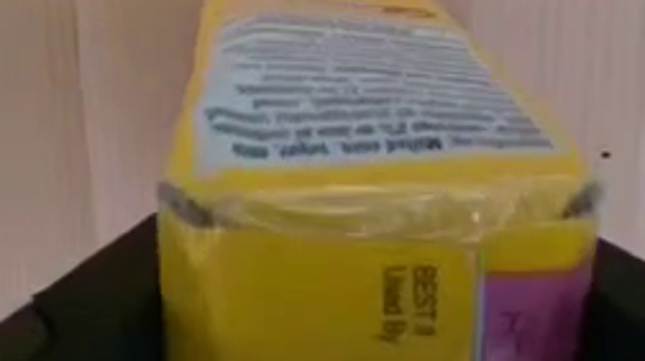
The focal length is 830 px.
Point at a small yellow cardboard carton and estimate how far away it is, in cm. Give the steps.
Pixel: (359, 241)
Edge pixels: (159, 262), (592, 262)
Size in pixels = 592 − 159 = 433 px
Actual size ≈ 4.0 cm
Depth = focal length × actual size ÷ size in pixels = 830 × 4.0 ÷ 433 = 7.7 cm
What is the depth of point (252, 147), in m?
0.080
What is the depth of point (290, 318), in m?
0.073
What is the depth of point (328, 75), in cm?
9.8
